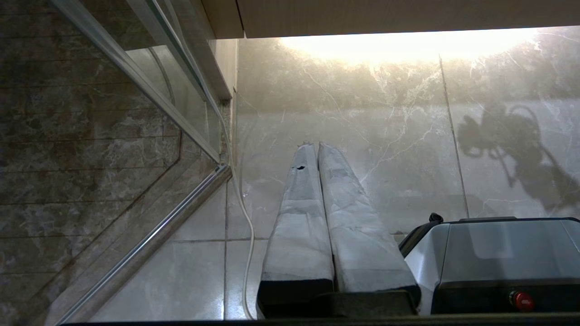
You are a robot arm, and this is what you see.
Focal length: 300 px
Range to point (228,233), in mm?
Roughly 722 millimeters.
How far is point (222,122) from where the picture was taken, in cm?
Roughly 74.6 centimeters.
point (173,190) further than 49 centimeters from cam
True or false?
True.
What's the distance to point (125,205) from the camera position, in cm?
Roughly 72.5 centimeters.
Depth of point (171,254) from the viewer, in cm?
Roughly 71.3 centimeters.
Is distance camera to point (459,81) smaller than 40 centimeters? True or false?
False.
